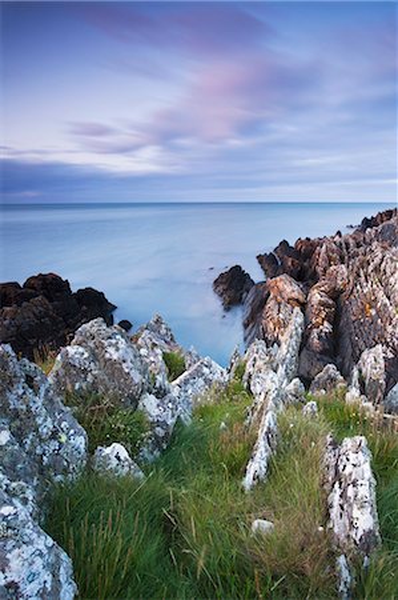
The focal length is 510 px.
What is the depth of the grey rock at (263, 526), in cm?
398.9
